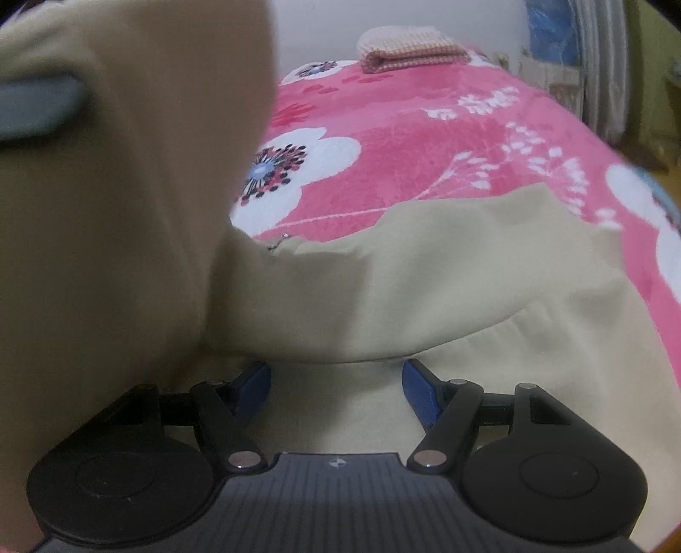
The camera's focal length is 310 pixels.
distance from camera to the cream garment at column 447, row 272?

16.2 centimetres.

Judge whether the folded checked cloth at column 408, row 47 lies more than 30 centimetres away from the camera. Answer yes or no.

Yes.

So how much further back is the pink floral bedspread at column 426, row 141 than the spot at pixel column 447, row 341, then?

16.4 centimetres.

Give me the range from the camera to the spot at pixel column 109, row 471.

4.4 centimetres.

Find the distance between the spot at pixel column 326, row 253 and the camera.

16.3 centimetres.

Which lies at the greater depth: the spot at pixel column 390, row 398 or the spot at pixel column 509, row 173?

The spot at pixel column 509, row 173.

